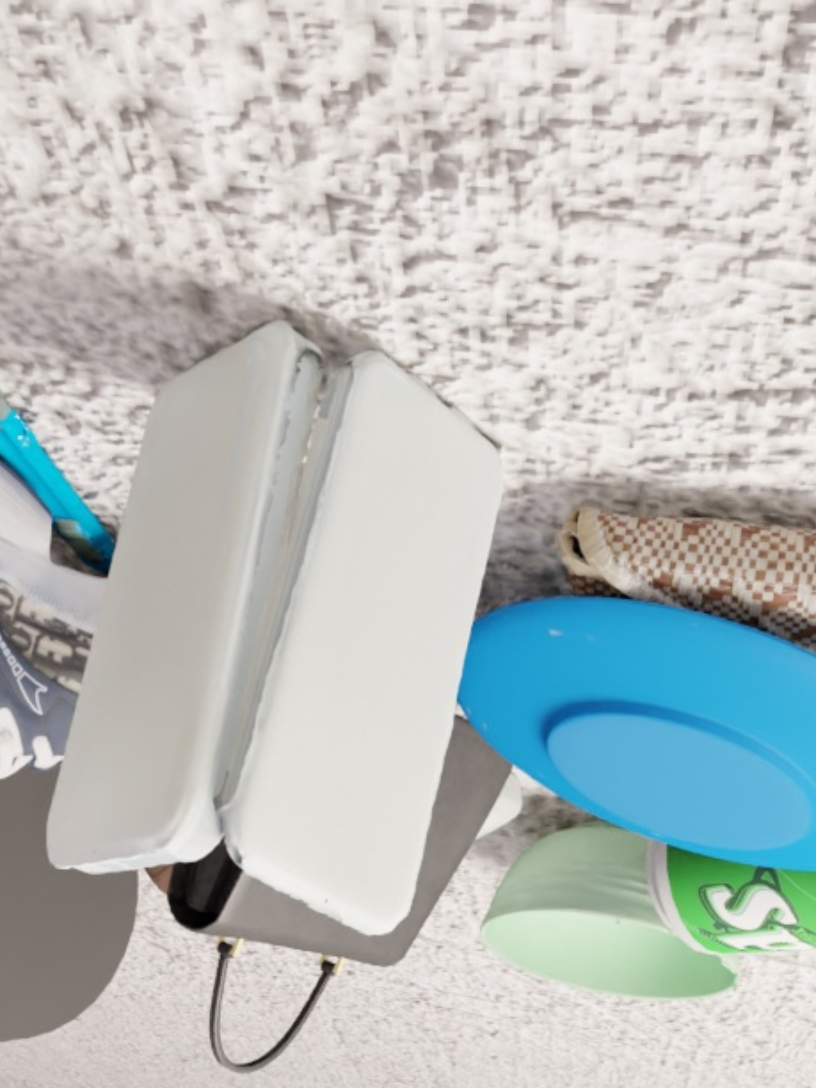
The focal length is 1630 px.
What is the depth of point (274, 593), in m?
0.551
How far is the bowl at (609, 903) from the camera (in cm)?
96.5
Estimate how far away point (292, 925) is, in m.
0.749
